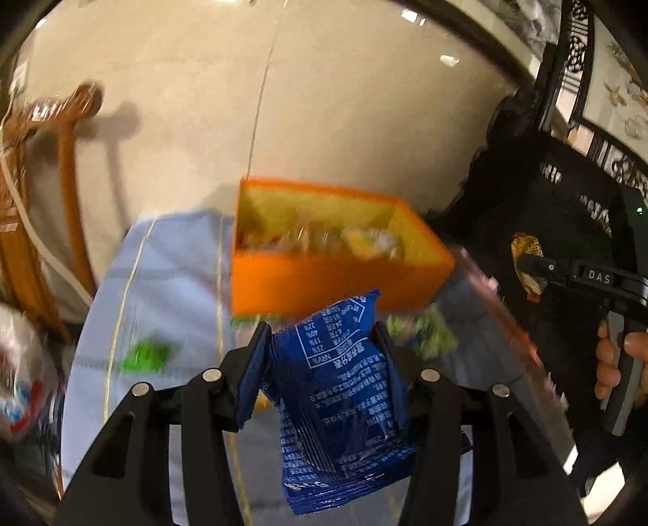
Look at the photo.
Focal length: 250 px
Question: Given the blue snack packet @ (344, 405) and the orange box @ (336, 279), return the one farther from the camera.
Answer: The orange box

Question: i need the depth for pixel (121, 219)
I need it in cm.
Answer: 42.3 cm

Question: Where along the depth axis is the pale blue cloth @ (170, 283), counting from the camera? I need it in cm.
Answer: 32.7 cm

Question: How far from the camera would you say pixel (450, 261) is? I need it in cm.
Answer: 35.2 cm

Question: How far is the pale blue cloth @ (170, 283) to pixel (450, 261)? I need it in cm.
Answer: 43.1 cm

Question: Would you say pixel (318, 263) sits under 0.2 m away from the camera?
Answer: No

